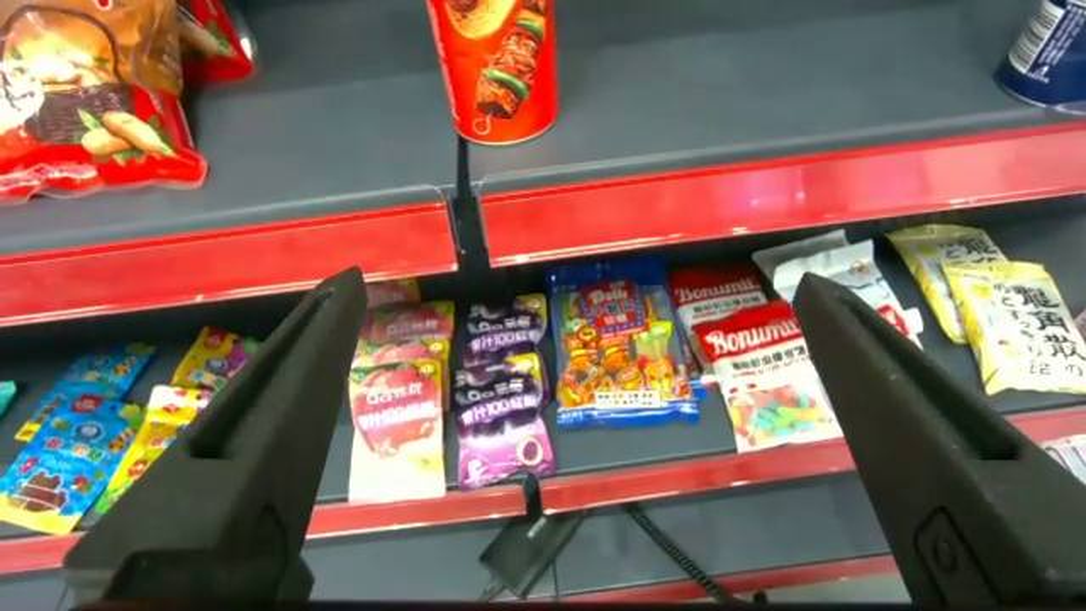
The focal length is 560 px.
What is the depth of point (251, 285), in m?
0.32
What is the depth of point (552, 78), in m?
0.31
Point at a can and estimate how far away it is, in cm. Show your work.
Position in the image: (496, 43)
Endpoints: (444, 72), (556, 69)
Span in pixels = √((556 − 444)² + (72 − 69)²) = 112 px
Physical span ≈ 6.2 cm
Distance = focal length × physical span / span in pixels = 560 × 6.2 / 112 = 31.0 cm
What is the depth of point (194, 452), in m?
0.08
